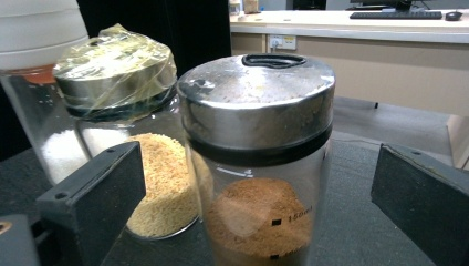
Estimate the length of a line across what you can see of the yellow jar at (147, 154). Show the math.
True size: about 12.3 cm
Edge pixels: (101, 33), (178, 233)
Size in pixels = sqrt((178 - 101)^2 + (233 - 33)^2) = 214 px
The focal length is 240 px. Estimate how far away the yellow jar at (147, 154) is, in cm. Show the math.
Distance from the camera = focal length * true size / size in pixels = 240 * 12.3 / 214 = 13.8 cm
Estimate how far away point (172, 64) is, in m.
0.121
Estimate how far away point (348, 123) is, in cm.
183.8
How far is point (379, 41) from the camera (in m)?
1.228
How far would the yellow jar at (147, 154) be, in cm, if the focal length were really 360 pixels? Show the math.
Distance from the camera = focal length * true size / size in pixels = 360 * 12.3 / 214 = 20.7 cm
